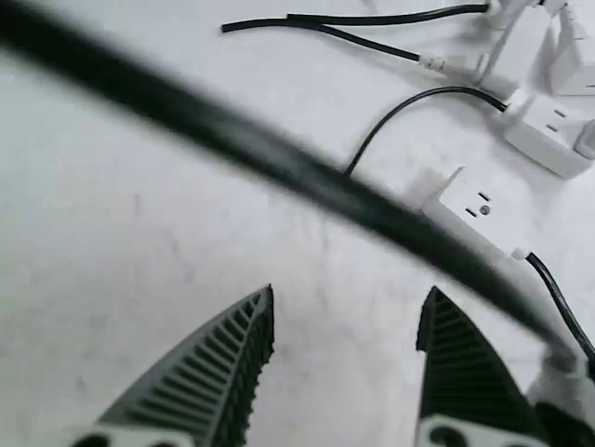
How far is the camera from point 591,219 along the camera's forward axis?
0.22 m

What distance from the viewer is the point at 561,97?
232mm

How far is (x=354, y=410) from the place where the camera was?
0.19 metres

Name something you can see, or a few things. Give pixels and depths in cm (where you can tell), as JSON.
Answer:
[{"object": "blurred black cable", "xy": [280, 168]}, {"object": "outlet socket", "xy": [473, 206], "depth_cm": 21.3}]

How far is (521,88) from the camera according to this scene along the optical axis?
22.9 cm

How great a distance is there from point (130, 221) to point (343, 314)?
0.358 ft

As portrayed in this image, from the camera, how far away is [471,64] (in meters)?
0.23

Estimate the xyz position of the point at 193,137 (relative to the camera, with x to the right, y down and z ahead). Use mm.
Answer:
(-47, -40, 210)

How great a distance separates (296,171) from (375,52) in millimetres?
80

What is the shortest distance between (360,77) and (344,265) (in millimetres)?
99

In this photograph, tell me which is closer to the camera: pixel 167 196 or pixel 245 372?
pixel 245 372

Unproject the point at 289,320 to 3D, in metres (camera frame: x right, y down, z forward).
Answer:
(0.001, 0.047, 0.194)

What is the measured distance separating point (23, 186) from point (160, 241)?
0.07 m

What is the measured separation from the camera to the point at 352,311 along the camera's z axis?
0.649 feet

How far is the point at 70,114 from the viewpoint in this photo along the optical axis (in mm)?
209

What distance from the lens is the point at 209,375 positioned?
91 millimetres

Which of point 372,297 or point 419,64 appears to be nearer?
point 372,297
